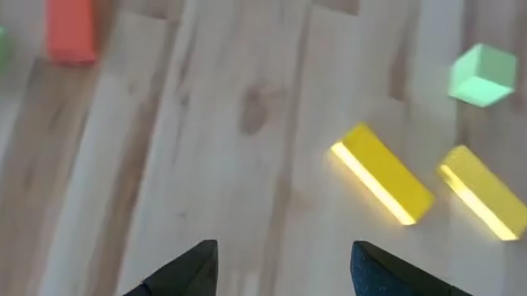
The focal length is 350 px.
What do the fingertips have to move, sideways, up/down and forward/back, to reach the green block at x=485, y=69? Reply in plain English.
The hand-frame displacement from the fingertips to the green block at x=485, y=69 is 15.3 cm right, 5.7 cm up and 17.0 cm forward.
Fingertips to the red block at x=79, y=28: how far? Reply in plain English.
The red block at x=79, y=28 is located 22.0 cm from the end effector's fingertips.
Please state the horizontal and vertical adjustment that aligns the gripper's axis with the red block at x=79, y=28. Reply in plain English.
In the gripper frame, pointing the fingers straight at the red block at x=79, y=28 calls for a shift of 13.0 cm left and 8.2 cm up.
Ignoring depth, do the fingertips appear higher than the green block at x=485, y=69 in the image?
No.
